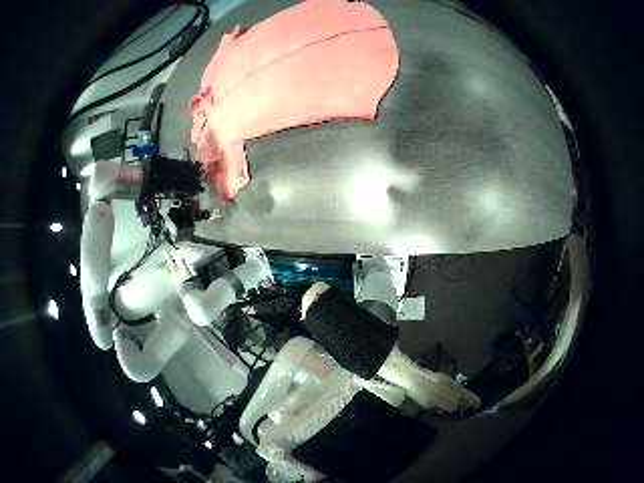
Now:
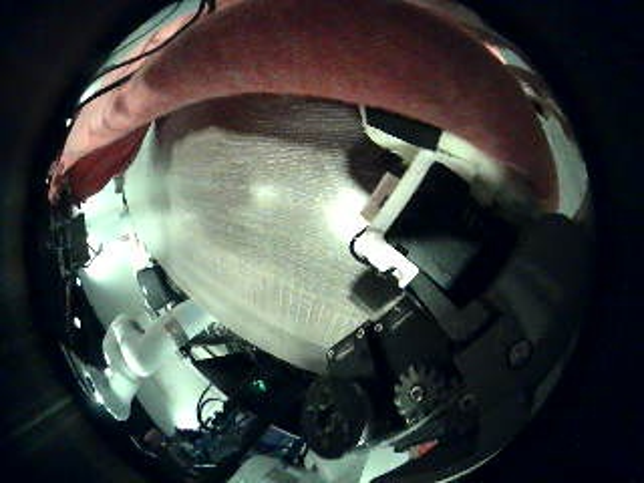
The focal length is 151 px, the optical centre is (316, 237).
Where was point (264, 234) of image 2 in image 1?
[297, 167]
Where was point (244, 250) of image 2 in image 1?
[288, 179]
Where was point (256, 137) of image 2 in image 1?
[286, 132]
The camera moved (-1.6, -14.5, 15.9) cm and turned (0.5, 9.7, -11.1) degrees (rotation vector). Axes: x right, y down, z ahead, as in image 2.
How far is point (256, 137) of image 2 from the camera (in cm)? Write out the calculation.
Same point in image 1: (286, 132)
Lens distortion: too large to triangulate
Depth ≈ 9.9 cm
